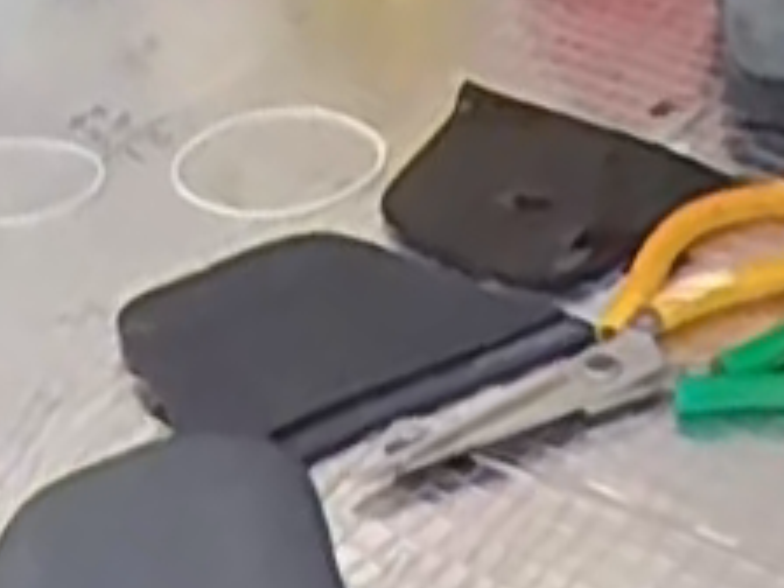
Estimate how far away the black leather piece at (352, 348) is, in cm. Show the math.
Endpoints: (117, 320), (586, 339)
Physical span ≈ 13.8 cm
Apparent span = sqrt((586 - 117)^2 + (339 - 320)^2) = 469 px
Focal length ≈ 1960 px
Distance from the camera = focal length * physical span / apparent span = 1960 * 13.8 / 469 = 57.7 cm
